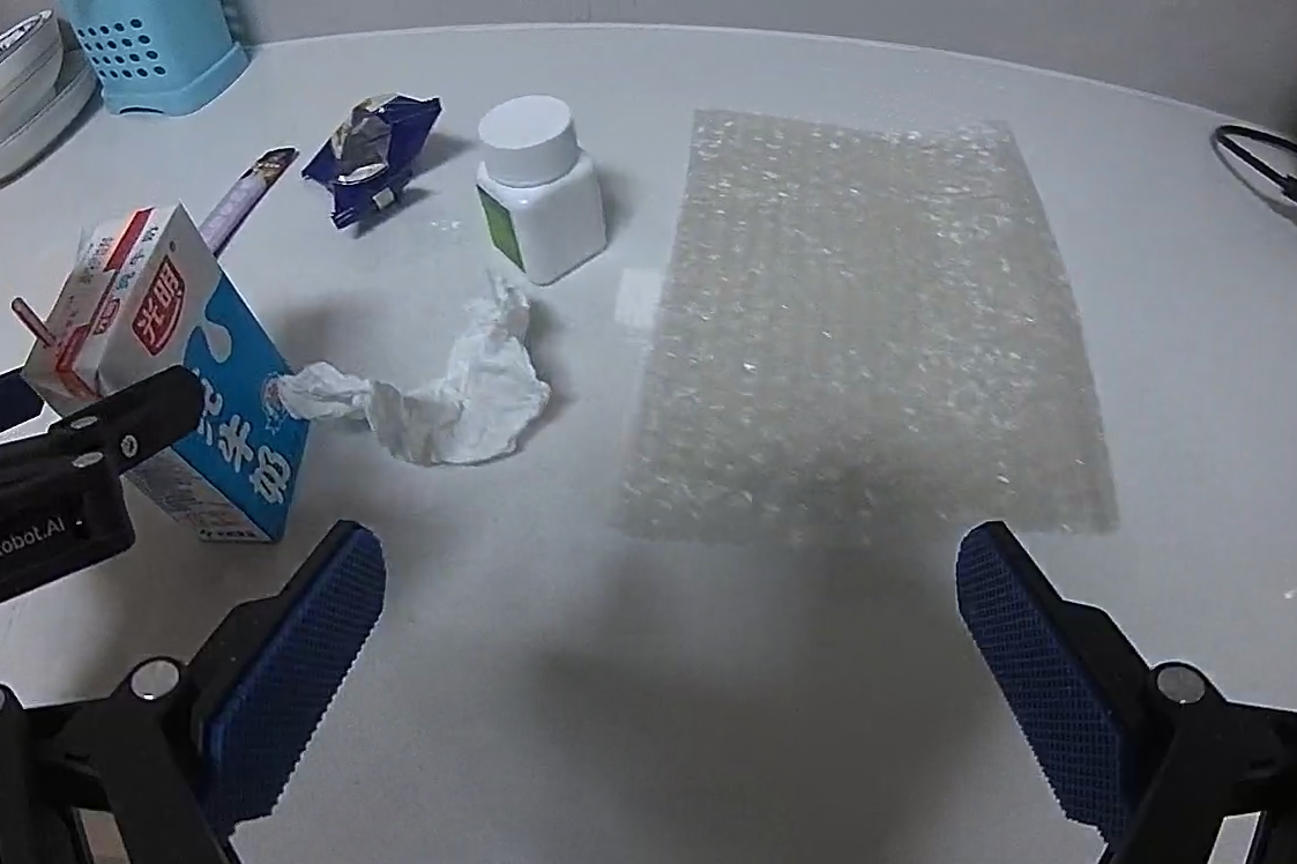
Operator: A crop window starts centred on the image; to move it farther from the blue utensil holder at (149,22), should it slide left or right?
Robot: right
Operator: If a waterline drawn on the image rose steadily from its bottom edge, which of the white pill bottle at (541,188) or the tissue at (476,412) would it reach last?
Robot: the white pill bottle
